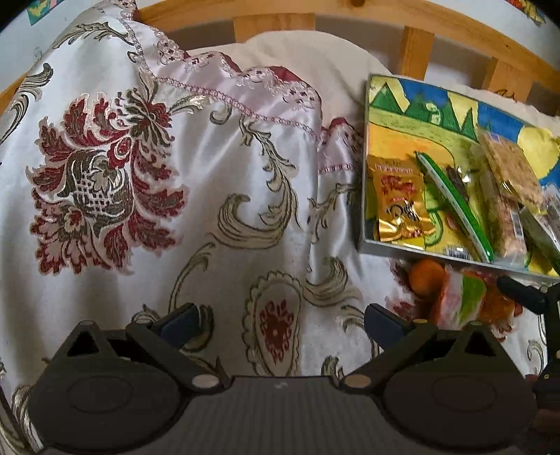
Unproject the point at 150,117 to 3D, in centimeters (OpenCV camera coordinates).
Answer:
(-12.6, -12.1, 20.5)

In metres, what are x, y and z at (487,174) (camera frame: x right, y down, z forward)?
(0.232, -0.077, 0.219)

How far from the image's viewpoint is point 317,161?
0.820ft

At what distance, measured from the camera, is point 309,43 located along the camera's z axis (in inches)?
10.63

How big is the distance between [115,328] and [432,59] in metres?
0.541

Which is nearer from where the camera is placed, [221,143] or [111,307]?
[111,307]

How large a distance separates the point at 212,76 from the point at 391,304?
0.286 meters

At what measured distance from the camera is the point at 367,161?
24.8cm

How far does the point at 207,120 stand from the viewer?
226mm

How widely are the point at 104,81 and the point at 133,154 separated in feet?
0.294

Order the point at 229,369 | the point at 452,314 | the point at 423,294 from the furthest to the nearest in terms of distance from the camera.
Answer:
the point at 423,294, the point at 452,314, the point at 229,369

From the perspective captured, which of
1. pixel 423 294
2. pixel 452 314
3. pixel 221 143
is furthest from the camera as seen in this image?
pixel 221 143

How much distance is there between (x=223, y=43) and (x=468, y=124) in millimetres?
377

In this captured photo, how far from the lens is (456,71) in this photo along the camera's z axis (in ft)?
1.018

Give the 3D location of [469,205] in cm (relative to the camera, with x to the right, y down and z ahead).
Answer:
(21.1, -4.2, 23.4)

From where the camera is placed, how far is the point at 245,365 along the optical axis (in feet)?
0.451

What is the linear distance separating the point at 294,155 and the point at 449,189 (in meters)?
0.160

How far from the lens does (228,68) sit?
0.772ft

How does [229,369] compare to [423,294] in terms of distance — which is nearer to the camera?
[229,369]

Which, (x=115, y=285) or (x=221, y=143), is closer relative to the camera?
(x=115, y=285)

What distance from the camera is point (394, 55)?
0.996 ft

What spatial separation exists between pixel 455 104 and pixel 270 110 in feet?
0.872

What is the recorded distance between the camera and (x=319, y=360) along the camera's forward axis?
0.588ft
